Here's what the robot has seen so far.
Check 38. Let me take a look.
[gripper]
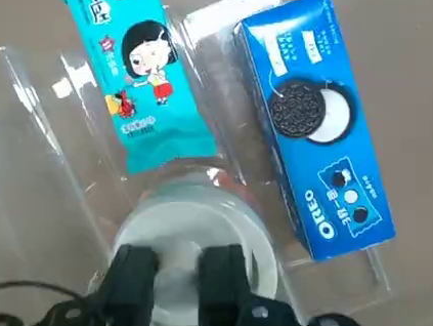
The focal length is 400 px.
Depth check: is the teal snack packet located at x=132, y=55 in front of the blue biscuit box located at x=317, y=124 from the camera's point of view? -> yes
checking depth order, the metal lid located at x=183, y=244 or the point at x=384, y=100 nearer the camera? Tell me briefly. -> The metal lid located at x=183, y=244 is nearer.
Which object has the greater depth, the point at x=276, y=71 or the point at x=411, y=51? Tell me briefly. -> the point at x=411, y=51
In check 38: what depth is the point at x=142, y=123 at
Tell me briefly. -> Looks like 21.8 cm.
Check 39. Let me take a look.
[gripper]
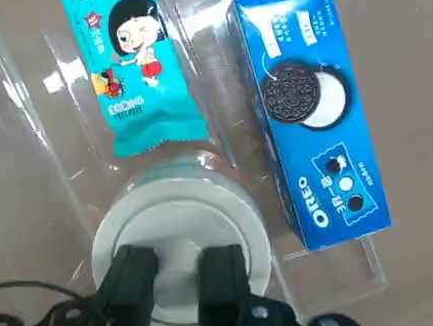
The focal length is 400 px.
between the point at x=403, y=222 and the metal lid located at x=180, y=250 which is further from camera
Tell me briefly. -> Farther: the point at x=403, y=222
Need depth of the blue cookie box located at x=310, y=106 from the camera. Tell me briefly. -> I'd estimate 25.5 cm.
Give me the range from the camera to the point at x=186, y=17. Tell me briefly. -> The point at x=186, y=17 sits about 31.7 cm away.
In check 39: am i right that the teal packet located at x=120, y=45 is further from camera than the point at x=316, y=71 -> no
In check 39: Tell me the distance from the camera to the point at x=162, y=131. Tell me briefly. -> Roughly 22.0 cm.
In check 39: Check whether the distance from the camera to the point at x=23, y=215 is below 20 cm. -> no
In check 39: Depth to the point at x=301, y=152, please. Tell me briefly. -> The depth is 26.1 cm.
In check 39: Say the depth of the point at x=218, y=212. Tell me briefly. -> The depth is 16.2 cm.
